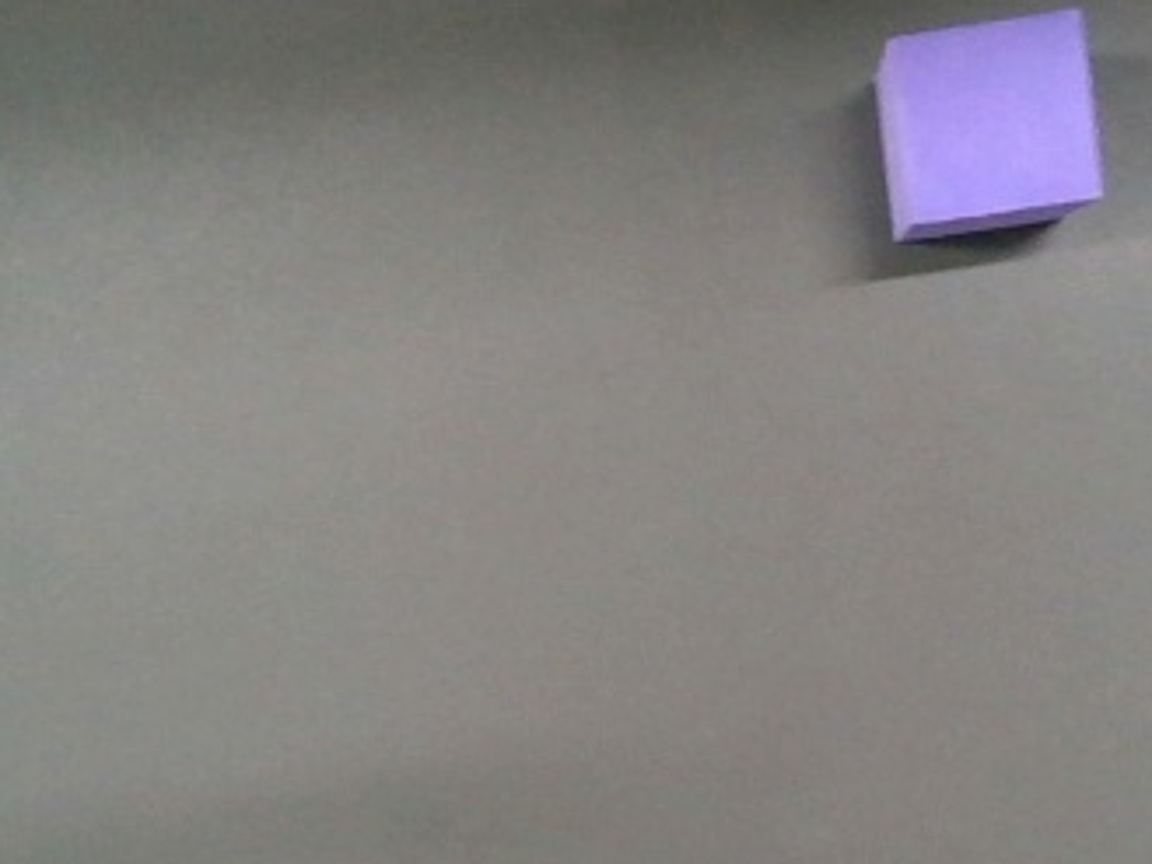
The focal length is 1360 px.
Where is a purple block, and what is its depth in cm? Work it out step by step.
Pixel: (989, 124)
Edges: (881, 142), (1096, 111)
Apparent span = √((1096 - 881)² + (142 - 111)²) = 217 px
True span ≈ 6.8 cm
Depth = focal length · true span / apparent span = 1360 · 6.8 / 217 = 42.6 cm
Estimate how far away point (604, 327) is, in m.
0.503
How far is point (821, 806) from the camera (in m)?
0.517
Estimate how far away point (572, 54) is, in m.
0.493
